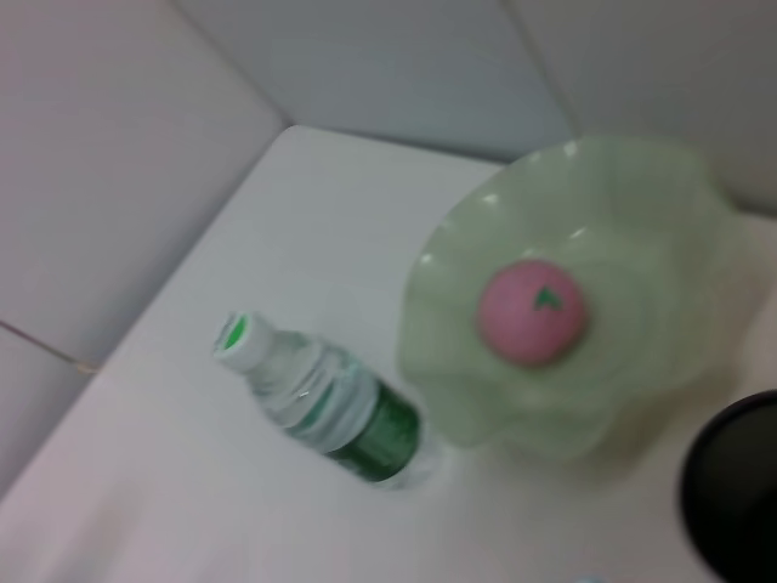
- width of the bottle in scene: 5.8 cm
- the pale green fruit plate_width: 20.7 cm
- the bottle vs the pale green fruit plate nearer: the bottle
